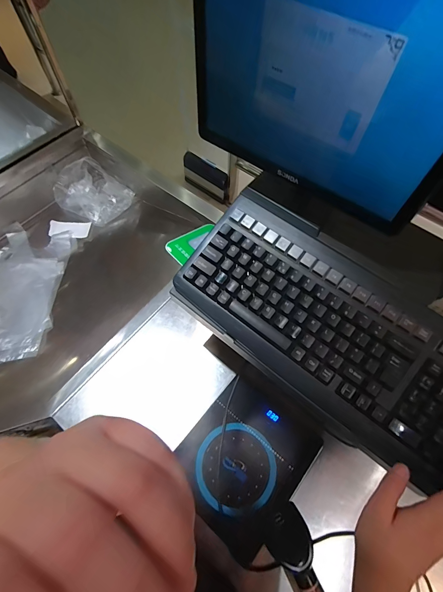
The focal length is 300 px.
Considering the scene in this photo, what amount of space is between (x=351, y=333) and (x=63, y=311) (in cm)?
87.9

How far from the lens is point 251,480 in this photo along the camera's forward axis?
51.0 cm

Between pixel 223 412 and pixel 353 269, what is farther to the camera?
pixel 223 412

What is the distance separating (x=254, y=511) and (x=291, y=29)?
0.623 metres

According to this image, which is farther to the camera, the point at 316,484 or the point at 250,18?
the point at 316,484

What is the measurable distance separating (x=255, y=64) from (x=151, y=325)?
489 mm

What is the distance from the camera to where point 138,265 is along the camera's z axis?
1012 mm

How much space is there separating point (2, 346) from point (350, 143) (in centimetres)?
73.9

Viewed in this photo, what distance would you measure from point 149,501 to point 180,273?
1.082 ft

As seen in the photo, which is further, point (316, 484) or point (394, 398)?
point (316, 484)

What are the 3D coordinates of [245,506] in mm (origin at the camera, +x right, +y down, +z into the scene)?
(40, 348, 492)

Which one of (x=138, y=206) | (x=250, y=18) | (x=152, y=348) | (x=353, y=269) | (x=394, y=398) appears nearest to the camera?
(x=250, y=18)

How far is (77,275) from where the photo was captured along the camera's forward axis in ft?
3.074

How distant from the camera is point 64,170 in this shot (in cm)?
89.4

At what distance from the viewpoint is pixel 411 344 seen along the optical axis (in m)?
0.335

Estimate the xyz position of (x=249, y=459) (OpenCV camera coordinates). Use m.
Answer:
(0.049, 0.288, 0.525)

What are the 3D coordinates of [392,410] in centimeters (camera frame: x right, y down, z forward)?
(18.6, 12.4, 32.4)

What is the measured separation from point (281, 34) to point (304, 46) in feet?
0.076

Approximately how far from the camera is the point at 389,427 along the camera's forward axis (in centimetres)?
31.9

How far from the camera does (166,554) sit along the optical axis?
9.0 cm

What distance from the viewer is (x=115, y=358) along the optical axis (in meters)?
0.611

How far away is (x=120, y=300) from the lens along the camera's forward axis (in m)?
1.033

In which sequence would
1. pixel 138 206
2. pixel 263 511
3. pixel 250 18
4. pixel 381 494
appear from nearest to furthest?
1. pixel 250 18
2. pixel 381 494
3. pixel 263 511
4. pixel 138 206
